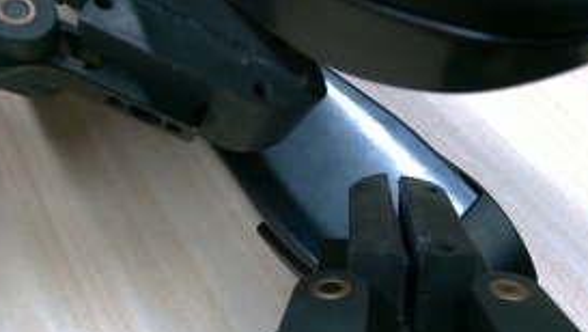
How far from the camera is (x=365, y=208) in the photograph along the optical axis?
86 millimetres

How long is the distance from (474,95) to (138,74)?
108mm

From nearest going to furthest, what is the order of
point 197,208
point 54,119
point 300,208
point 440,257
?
point 440,257 < point 300,208 < point 197,208 < point 54,119

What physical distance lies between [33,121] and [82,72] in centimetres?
9.7

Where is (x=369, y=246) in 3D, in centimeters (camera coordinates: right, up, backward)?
(1.2, -1.3, -7.3)

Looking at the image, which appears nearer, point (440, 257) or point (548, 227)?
point (440, 257)

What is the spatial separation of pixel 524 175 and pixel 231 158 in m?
0.086

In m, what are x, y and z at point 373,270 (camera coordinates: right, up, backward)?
(0.012, -0.016, -0.071)

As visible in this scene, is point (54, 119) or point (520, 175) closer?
point (520, 175)

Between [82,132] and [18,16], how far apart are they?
8.9 centimetres

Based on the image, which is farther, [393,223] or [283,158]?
[283,158]

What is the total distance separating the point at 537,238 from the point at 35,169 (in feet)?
0.497

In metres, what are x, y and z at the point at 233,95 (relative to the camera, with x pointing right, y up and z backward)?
(-0.010, 0.012, -0.080)

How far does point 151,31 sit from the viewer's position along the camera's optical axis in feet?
0.257

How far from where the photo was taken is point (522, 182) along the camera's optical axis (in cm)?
13.2

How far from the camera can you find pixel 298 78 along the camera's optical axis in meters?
0.085

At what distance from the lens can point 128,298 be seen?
13.0 centimetres

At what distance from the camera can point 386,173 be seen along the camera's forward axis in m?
0.105

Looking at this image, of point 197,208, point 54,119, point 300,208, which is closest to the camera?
point 300,208

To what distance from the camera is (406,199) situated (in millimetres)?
89

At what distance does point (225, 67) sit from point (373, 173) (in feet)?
0.146

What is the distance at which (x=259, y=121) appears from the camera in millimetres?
86

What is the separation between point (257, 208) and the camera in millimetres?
128
